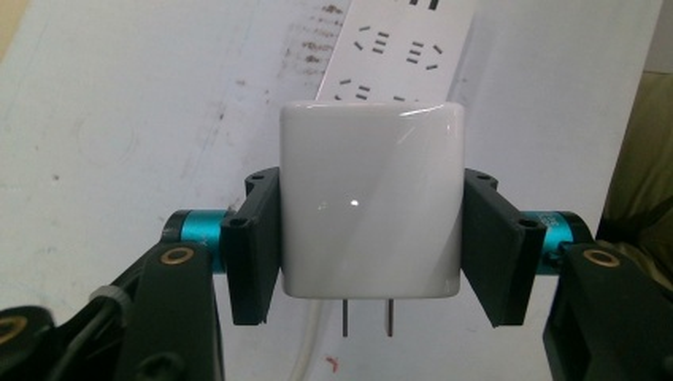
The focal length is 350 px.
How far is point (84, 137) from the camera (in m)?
0.286
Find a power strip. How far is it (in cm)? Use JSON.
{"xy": [396, 56], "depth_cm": 24.2}
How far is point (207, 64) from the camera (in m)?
0.284
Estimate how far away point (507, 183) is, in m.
0.253
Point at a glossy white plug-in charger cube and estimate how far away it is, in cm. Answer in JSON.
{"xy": [375, 259], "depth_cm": 8.9}
